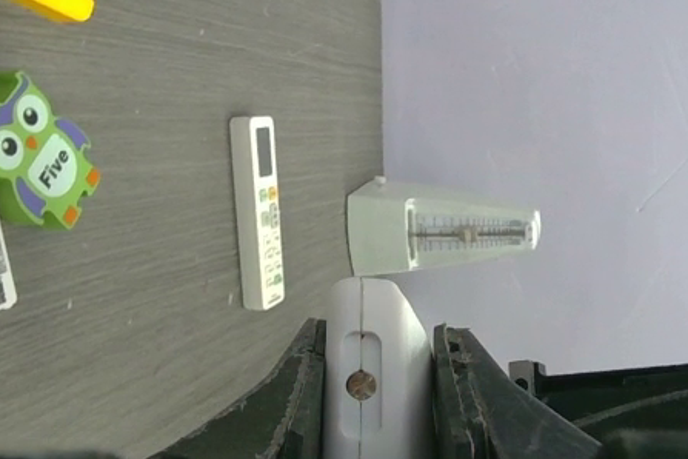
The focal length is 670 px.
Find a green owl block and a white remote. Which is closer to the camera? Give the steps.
Green owl block: pixel (17, 147), depth ≈ 30.2 cm
White remote: pixel (253, 127), depth ≈ 49.8 cm
Comparison: 30.2 < 49.8
Closer: green owl block
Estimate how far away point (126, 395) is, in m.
0.403
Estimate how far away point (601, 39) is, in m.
0.767
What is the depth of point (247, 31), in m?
0.517
